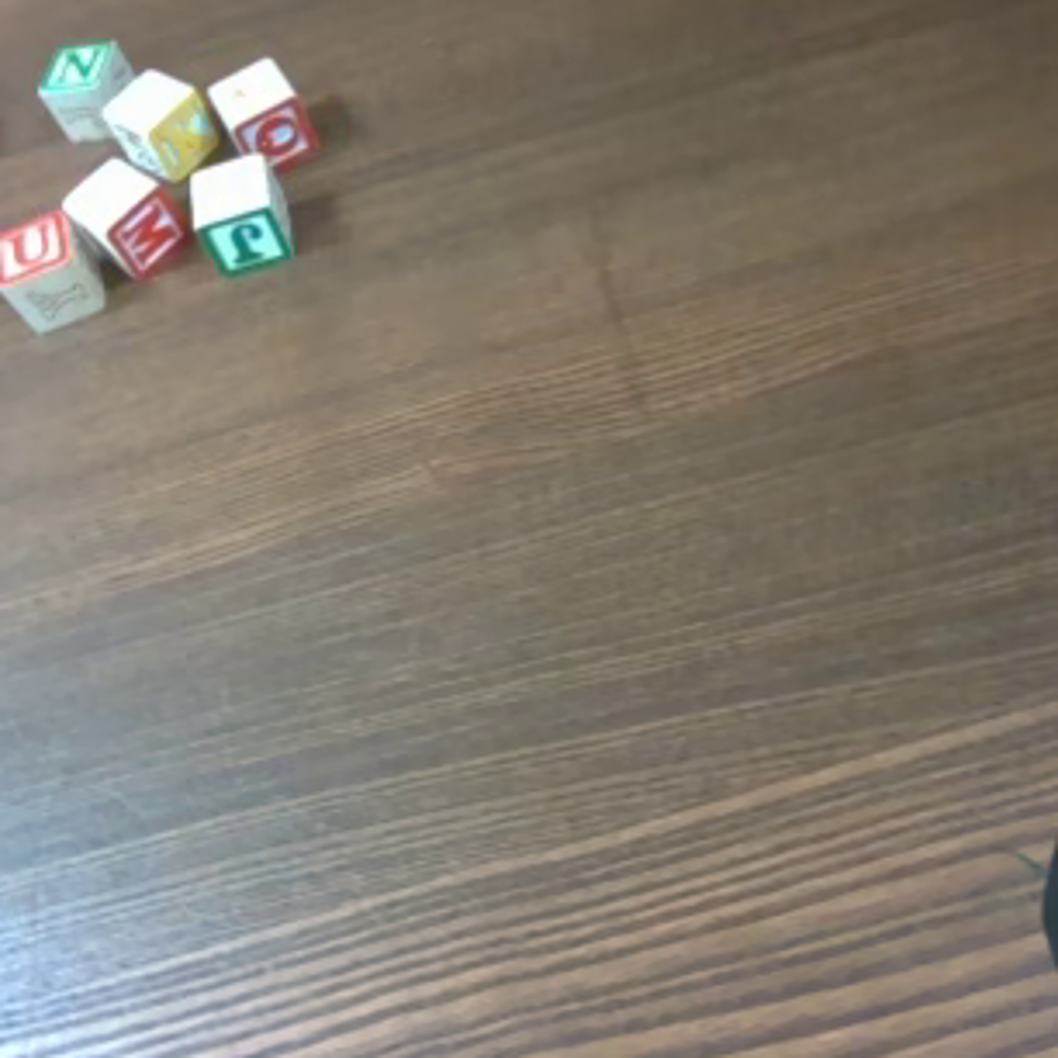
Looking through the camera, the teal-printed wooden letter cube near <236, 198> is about 420 millimeters away.
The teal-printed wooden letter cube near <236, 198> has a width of 34 millimeters.
